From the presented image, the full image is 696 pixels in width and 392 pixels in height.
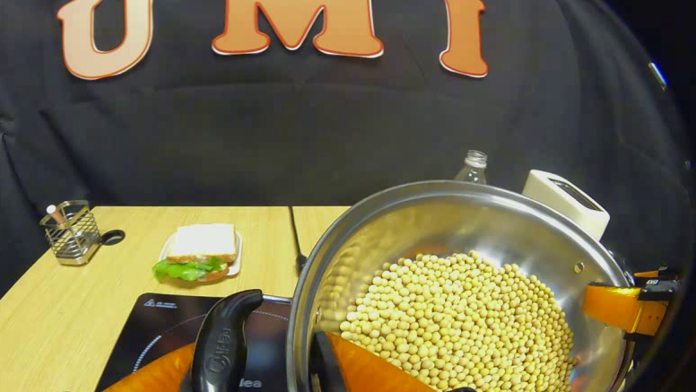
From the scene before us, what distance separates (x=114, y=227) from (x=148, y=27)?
52.5 cm

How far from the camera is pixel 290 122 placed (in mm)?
587

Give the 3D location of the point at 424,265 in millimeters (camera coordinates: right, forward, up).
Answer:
(71, 241, -66)

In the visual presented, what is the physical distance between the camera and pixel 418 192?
0.732 feet

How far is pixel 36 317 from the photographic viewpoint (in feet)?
0.62

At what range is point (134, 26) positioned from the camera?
38.6 cm

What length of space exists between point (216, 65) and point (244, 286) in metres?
0.49

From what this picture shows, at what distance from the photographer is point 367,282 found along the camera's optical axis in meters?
0.21

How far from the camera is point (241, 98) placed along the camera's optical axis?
0.55 m

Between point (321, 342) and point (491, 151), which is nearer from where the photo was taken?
point (321, 342)

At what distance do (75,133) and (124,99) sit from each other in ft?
0.64

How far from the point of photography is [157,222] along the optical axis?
1.681ft

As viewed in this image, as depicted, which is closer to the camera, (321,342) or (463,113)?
(321,342)

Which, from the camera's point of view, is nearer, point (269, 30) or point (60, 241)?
point (60, 241)

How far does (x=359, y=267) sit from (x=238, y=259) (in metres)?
0.29

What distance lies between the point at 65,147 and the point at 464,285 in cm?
90.9

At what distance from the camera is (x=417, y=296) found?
20.9 cm

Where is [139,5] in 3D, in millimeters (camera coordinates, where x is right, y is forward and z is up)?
(-390, 363, 494)

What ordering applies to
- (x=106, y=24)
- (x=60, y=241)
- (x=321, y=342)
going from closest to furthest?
(x=321, y=342)
(x=60, y=241)
(x=106, y=24)

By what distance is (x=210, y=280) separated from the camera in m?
0.37

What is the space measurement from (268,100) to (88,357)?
0.61 meters

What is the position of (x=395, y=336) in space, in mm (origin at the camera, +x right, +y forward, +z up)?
(41, 177, -108)

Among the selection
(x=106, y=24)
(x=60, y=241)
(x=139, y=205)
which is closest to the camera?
(x=60, y=241)
